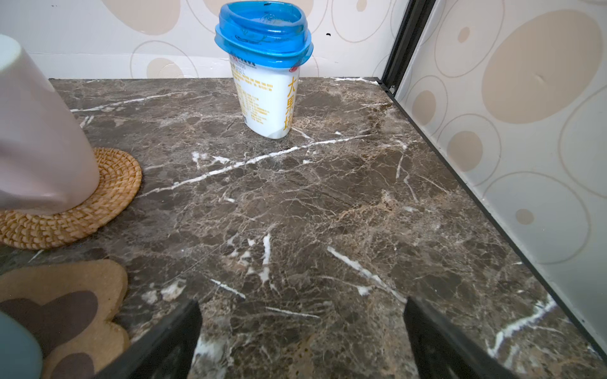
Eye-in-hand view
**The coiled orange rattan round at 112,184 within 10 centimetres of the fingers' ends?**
No.

